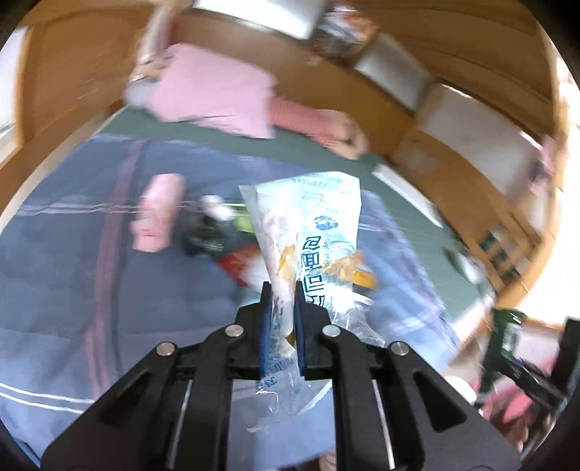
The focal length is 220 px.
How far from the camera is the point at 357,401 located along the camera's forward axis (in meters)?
0.046

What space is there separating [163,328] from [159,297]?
42 millimetres

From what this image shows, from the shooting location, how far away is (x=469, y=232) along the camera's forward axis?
3.635 ft

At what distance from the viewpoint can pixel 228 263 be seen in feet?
1.071

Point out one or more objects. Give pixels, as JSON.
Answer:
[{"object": "clear plastic bread wrapper", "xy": [311, 232]}]

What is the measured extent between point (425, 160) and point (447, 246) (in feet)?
2.960

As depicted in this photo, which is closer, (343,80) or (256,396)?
(256,396)

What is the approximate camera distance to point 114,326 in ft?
0.615

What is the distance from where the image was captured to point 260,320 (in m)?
0.086

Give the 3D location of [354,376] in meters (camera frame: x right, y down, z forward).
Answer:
(0.022, 0.043, 0.055)

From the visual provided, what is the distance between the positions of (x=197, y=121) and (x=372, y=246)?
67.2 cm

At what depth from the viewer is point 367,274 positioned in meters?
0.360

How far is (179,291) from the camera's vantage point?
26.3cm

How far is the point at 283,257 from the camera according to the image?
0.118m

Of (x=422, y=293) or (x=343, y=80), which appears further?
(x=343, y=80)

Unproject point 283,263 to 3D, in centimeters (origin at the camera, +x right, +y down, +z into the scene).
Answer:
(0.1, 1.6, 11.8)

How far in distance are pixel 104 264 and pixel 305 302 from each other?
283 millimetres

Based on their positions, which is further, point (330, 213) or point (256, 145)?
point (256, 145)
